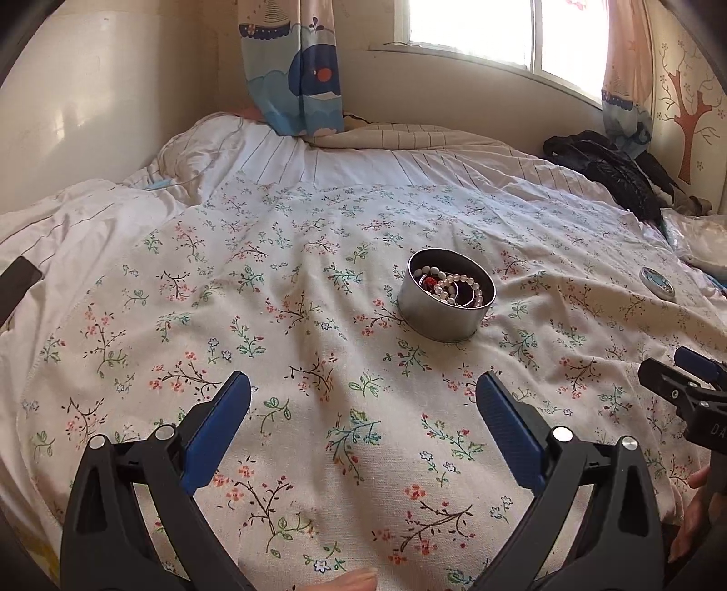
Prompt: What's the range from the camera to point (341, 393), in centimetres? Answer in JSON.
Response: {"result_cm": 19.2}

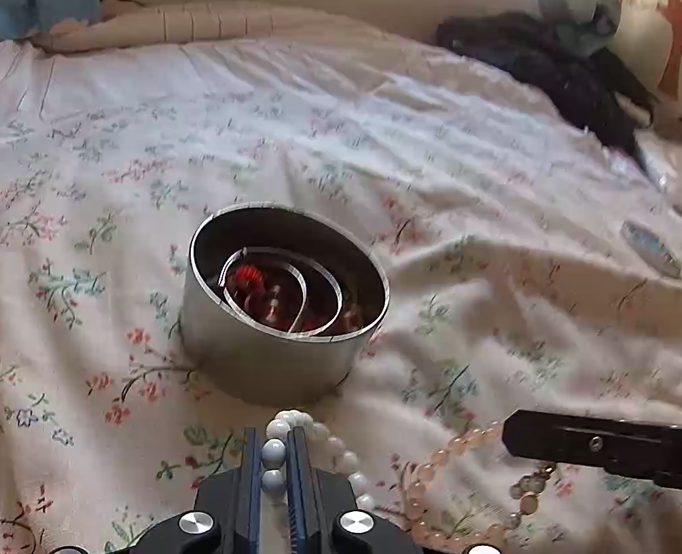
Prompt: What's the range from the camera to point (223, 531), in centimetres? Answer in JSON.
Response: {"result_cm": 7.0}

